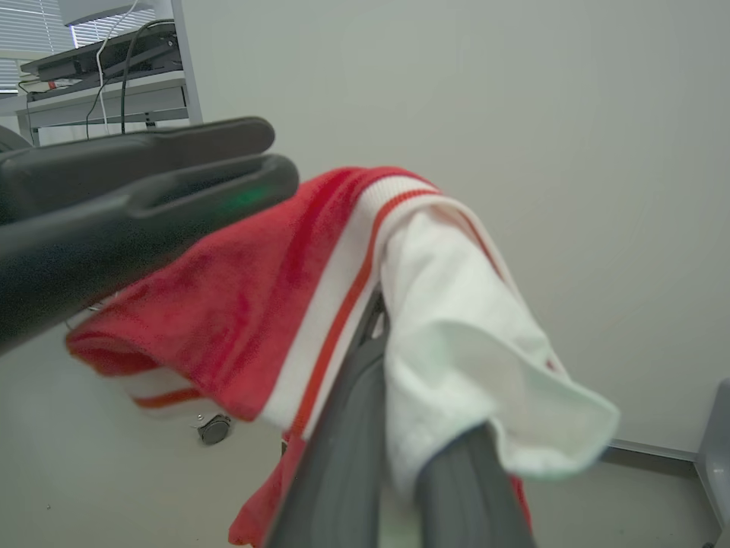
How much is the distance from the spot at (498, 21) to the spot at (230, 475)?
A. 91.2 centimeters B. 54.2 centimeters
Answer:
A
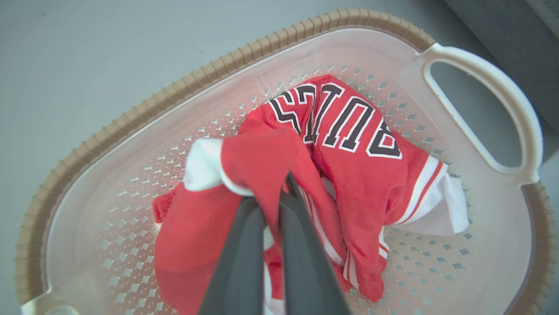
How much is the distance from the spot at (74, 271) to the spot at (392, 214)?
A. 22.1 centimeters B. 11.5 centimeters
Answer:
A
